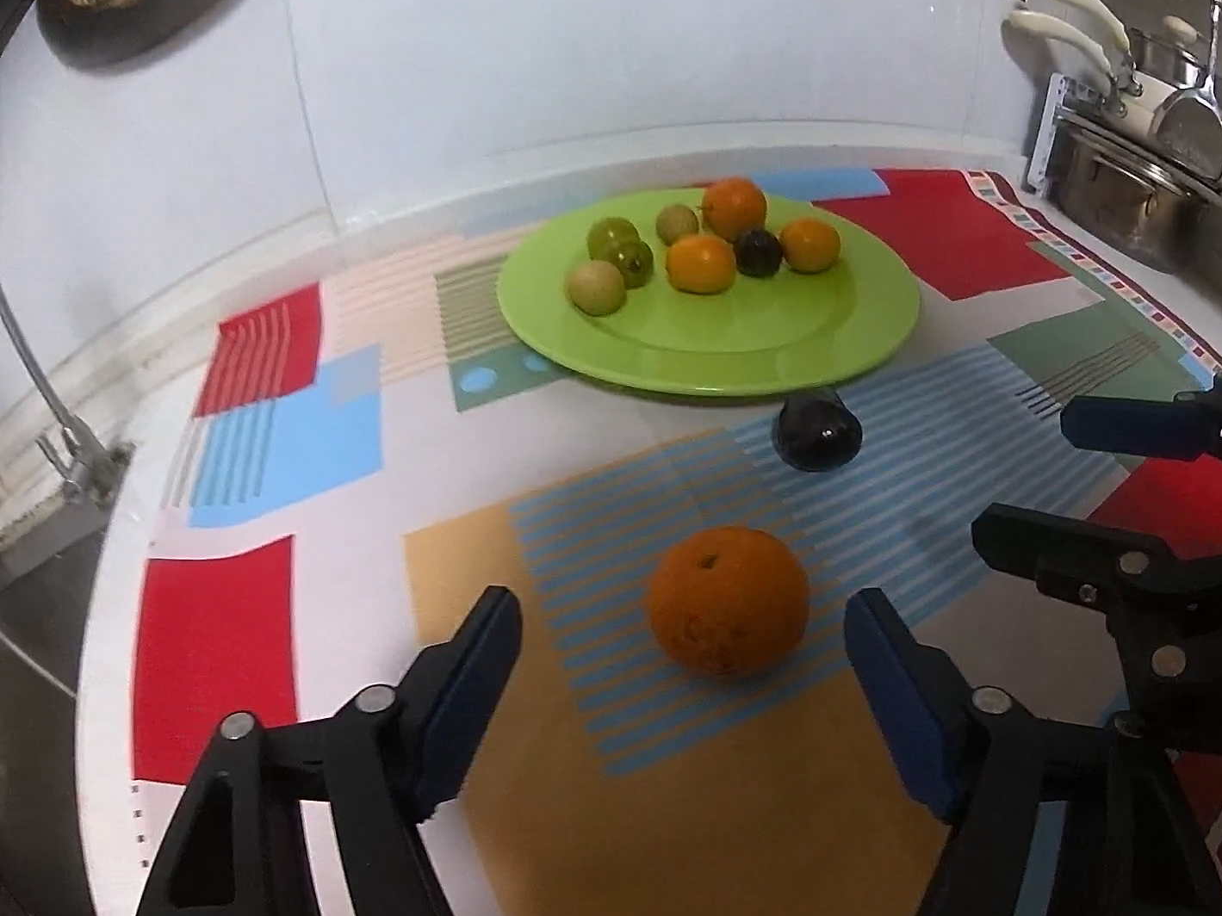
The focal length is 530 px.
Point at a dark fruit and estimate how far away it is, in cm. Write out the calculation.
Pixel: (815, 433)
Edges: (787, 400), (842, 465)
Size in the image = √((842 - 787)² + (465 - 400)²) = 85 px
True size ≈ 3.0 cm
Distance = focal length · true size / size in the image = 530 · 3.0 / 85 = 18.7 cm
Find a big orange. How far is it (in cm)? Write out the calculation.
Pixel: (729, 592)
Edges: (645, 601), (809, 601)
Size in the image = 809 - 645 = 164 px
True size ≈ 4.1 cm
Distance = focal length · true size / size in the image = 530 · 4.1 / 164 = 13.2 cm
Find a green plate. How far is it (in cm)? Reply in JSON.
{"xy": [786, 331], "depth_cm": 24.3}
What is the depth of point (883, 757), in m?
0.12
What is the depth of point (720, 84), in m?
0.32
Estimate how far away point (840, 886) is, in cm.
9.6
